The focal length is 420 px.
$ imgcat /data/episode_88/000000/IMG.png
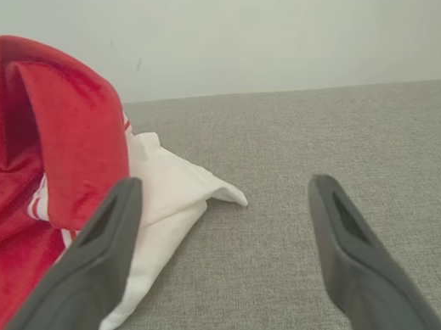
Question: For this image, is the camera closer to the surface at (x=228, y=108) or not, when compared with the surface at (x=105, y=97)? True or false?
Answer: False.

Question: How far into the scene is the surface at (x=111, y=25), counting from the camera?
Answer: Its depth is about 23.8 inches.

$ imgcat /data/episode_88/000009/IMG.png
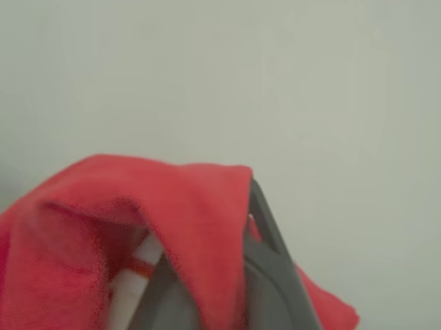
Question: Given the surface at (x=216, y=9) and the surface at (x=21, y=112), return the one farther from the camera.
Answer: The surface at (x=21, y=112) is the more distant one.

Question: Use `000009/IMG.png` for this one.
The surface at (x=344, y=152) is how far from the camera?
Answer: It's roughly 17.0 inches from the lens.

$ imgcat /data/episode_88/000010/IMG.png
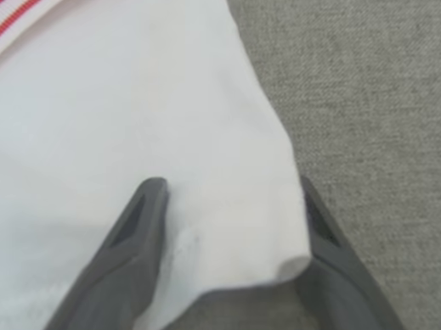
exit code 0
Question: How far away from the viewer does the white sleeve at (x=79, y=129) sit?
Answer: About 4.7 inches.

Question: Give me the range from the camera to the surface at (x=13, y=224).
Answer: 4.1 inches.

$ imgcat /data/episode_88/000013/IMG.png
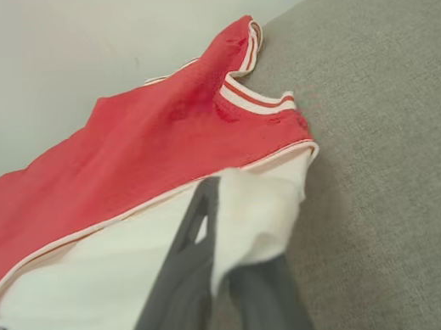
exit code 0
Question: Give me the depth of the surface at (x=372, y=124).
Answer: It's 8.4 inches away.

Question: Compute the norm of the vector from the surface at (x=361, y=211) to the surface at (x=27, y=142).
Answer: 23.9 inches

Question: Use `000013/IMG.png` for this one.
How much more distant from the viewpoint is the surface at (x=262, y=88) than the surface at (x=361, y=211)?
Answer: 4.8 inches farther.

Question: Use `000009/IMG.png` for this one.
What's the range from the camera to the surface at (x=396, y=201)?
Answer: It's about 16.9 inches away.

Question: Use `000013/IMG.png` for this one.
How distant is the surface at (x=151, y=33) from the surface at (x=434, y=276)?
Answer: Looks like 19.9 inches.

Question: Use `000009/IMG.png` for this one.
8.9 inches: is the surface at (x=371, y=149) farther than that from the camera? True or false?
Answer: True.

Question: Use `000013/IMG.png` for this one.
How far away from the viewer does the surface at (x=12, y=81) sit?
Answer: 23.9 inches.

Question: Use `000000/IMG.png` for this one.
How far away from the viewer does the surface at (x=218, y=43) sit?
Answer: Estimated at 24.1 inches.

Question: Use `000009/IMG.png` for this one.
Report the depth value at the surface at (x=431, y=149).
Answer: I'd estimate 15.9 inches.

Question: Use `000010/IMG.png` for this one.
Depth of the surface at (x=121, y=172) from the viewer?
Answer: Maybe 4.3 inches.

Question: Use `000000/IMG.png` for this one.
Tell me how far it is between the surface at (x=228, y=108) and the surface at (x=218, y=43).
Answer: roughly 8.3 inches

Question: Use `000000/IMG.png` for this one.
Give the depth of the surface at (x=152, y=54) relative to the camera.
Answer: Somewhere near 24.5 inches.

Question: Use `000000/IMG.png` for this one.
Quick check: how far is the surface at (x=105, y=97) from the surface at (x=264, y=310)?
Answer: They're about 5.4 inches apart.

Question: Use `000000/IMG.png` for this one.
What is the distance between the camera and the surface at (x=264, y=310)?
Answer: Somewhere near 8.3 inches.

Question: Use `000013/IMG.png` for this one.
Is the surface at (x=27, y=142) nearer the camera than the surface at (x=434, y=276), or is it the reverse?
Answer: The surface at (x=434, y=276) is the nearer one.

